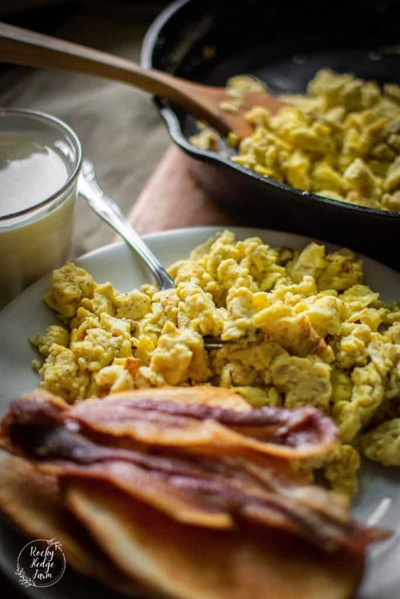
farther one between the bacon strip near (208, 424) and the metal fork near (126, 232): The metal fork
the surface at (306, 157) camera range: 23.0 inches
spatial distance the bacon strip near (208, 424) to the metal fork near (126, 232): 6.9 inches
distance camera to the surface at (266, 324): 17.1 inches
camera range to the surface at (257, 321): 17.0 inches
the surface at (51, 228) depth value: 19.6 inches
